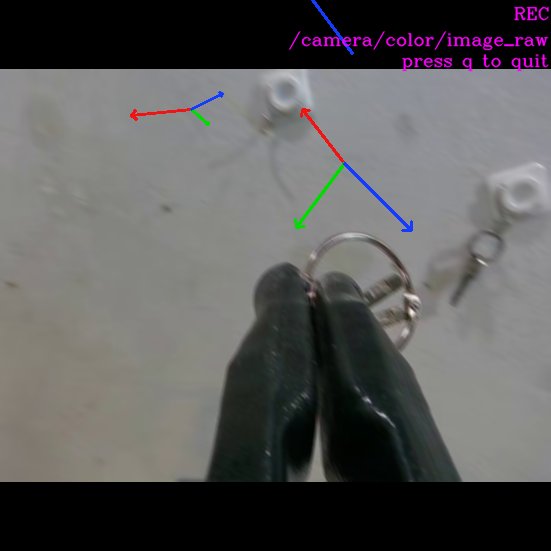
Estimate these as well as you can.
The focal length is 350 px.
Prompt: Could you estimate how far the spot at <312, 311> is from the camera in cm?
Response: ~8.6 centimetres.

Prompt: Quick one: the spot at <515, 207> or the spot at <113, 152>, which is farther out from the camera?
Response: The spot at <113, 152>.

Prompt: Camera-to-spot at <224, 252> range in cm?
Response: ~38.4 centimetres.

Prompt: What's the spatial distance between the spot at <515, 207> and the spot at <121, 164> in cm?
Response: ~40.0 centimetres.

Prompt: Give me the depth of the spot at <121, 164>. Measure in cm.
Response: ~39.0 centimetres.

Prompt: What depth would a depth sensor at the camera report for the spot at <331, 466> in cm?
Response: ~6.5 centimetres.

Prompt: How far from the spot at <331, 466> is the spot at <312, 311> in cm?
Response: ~3.4 centimetres.

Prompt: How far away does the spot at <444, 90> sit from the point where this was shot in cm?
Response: ~30.2 centimetres.

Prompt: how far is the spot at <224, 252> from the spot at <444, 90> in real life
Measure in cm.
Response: ~26.0 centimetres.

